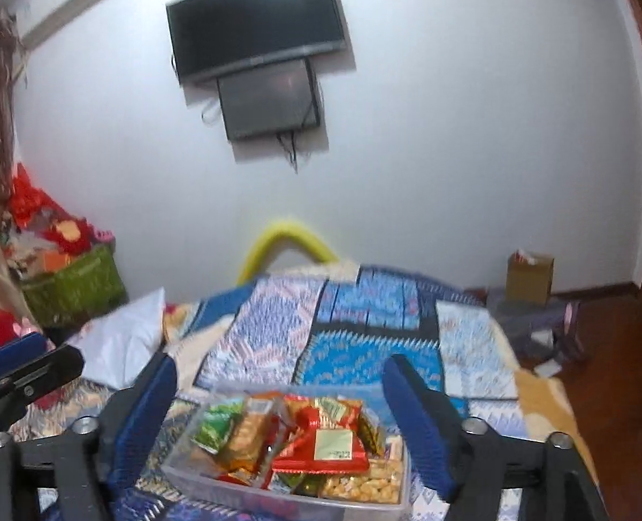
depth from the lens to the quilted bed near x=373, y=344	53.8 centimeters.
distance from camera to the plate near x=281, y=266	Plate not visible.
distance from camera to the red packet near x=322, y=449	25.9 centimeters.
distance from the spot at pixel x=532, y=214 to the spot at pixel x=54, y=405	198.1 centimeters.
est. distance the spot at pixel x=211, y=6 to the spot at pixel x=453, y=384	152.2 centimeters.
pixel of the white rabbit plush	No white rabbit plush in this image.
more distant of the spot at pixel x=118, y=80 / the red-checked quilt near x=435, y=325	Red-checked quilt not found.
